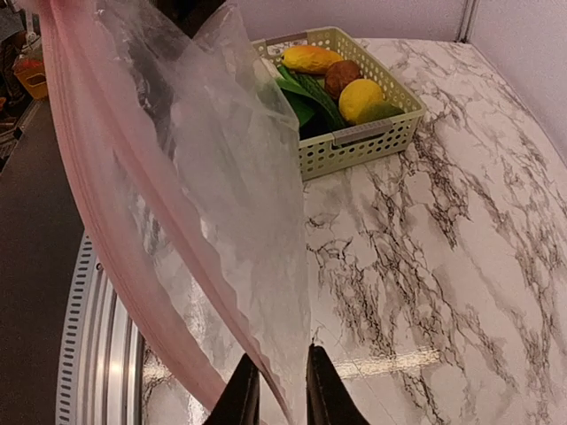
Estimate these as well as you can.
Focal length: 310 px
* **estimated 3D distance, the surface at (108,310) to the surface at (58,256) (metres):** 0.146
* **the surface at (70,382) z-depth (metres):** 0.287
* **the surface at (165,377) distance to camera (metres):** 0.292
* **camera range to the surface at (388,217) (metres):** 0.373
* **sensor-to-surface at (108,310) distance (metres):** 0.339
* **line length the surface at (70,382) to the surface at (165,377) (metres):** 0.144
